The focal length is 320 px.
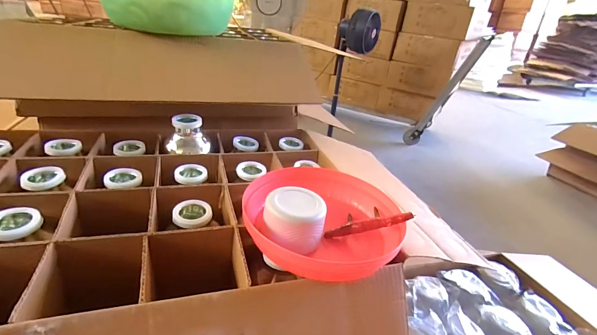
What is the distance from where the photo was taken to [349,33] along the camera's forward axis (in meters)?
2.04

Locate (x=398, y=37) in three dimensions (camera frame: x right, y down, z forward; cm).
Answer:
(80.6, -104.2, 256.3)

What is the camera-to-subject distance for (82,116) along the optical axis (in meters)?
0.81

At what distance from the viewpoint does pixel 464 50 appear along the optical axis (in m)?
2.42

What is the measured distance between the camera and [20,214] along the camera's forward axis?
1.387 feet

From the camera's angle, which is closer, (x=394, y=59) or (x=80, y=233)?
(x=80, y=233)

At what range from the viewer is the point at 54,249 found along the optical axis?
386 mm

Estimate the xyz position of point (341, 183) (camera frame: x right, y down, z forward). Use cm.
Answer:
(7.3, 2.8, 54.3)

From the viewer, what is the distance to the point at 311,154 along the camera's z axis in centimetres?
72.6

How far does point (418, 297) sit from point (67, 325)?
78.0 cm

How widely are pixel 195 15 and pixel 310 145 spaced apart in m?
0.39

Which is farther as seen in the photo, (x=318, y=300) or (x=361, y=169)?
(x=361, y=169)

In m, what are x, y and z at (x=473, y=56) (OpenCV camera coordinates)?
(1.343, -0.852, 2.451)

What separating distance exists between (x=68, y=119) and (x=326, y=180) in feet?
2.33

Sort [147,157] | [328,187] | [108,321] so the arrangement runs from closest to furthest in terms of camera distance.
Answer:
[108,321] → [328,187] → [147,157]

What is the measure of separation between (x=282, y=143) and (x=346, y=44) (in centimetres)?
157.4

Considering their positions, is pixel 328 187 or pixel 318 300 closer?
pixel 318 300

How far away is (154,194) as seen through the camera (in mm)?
511

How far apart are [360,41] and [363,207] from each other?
175.4 cm

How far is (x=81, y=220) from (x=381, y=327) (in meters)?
0.47

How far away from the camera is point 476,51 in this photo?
2.44 m

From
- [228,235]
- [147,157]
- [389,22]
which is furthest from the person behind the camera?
[389,22]

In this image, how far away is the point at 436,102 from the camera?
2.57 meters
